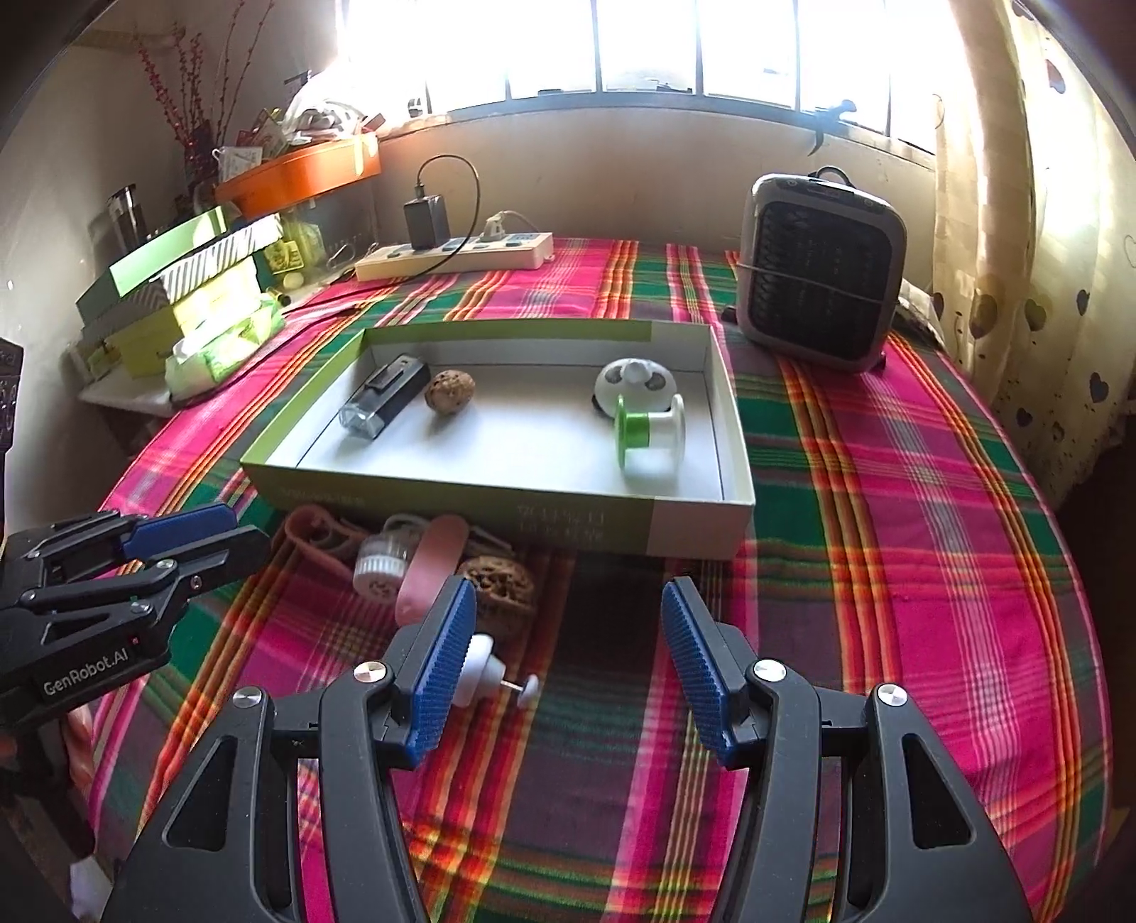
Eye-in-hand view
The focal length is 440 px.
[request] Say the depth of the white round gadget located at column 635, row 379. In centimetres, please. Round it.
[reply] The depth is 23 centimetres.
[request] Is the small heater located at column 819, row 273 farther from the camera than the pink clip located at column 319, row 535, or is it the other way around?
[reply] The farther one is the small heater.
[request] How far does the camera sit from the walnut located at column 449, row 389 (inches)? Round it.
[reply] Depth: 9 inches.
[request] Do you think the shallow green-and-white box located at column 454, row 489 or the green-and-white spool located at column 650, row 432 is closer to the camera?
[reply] The shallow green-and-white box sits closer.
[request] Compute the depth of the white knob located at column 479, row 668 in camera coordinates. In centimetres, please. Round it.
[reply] I'd say 12 centimetres.
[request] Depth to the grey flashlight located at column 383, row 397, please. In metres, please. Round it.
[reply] The depth is 0.24 metres.
